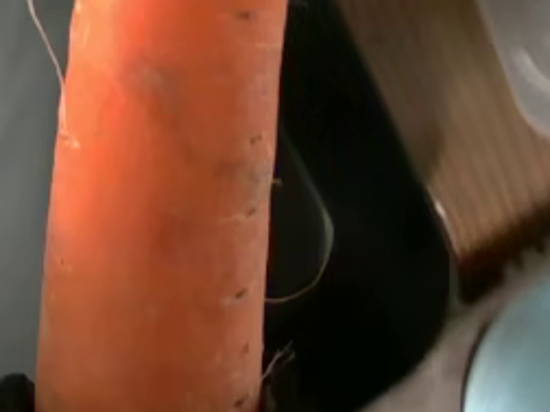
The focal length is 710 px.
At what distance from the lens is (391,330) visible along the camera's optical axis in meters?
0.176

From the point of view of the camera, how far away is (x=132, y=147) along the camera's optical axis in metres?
0.073

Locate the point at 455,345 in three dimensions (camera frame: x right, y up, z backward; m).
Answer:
(0.051, -0.040, -0.222)

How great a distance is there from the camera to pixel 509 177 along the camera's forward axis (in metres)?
0.213

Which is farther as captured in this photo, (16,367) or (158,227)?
(16,367)

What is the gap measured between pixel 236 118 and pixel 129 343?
0.026m

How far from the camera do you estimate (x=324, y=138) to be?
183mm

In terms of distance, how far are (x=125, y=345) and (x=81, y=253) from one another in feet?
0.035

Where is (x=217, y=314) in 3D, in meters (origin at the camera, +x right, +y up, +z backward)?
(-0.006, -0.011, -0.075)

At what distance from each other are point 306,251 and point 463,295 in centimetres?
5.5

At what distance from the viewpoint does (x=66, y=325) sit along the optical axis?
2.92 inches

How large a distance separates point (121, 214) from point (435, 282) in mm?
107

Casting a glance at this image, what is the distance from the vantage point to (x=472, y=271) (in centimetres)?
21.8

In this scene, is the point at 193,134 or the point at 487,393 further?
the point at 487,393

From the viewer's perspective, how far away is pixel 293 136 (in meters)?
0.182

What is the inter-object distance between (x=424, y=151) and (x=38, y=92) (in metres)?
0.104

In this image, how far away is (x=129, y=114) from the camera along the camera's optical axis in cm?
7.3

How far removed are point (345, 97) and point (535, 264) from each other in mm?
85

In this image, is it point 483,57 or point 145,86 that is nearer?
point 145,86

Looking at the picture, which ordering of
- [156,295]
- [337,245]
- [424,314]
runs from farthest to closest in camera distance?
[337,245] > [424,314] > [156,295]

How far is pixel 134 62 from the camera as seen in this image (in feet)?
0.239

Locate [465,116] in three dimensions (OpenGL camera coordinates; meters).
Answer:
(0.050, 0.025, -0.203)

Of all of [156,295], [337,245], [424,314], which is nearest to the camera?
[156,295]
